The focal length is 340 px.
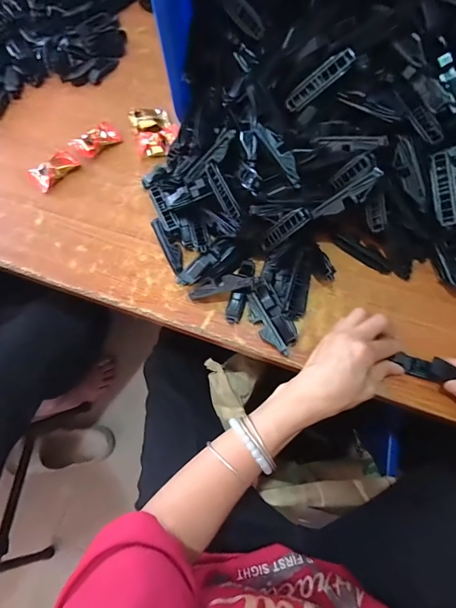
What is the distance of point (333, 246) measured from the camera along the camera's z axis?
1.341 feet

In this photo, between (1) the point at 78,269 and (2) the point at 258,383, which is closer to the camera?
(1) the point at 78,269

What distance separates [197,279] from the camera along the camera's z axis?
38.6 cm

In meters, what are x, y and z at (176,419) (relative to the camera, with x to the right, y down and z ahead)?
(-0.076, 0.170, 0.498)

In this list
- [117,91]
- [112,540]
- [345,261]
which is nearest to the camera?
[112,540]

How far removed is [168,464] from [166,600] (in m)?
0.26

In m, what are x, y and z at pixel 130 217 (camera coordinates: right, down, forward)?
(-0.126, -0.112, 0.440)

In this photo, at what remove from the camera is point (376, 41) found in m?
0.34

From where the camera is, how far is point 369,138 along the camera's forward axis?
35.0cm

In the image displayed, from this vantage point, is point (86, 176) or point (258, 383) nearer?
point (86, 176)

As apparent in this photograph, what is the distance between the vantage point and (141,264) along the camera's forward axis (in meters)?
0.42

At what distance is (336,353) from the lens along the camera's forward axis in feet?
1.05

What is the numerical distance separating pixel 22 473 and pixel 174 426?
432 millimetres

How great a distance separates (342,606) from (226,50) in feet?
1.90

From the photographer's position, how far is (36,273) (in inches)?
16.46

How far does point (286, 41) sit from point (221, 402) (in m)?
0.47

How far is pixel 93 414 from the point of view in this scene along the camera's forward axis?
0.92m

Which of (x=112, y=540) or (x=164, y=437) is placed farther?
(x=164, y=437)

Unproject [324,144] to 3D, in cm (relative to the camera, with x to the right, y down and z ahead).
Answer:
(10.7, -17.7, 37.8)

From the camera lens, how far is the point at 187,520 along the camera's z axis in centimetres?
29.9

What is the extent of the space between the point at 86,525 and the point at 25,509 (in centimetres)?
18.3

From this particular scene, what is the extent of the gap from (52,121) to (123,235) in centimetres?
22.5

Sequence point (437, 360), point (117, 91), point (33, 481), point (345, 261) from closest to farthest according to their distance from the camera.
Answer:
point (437, 360) → point (345, 261) → point (117, 91) → point (33, 481)
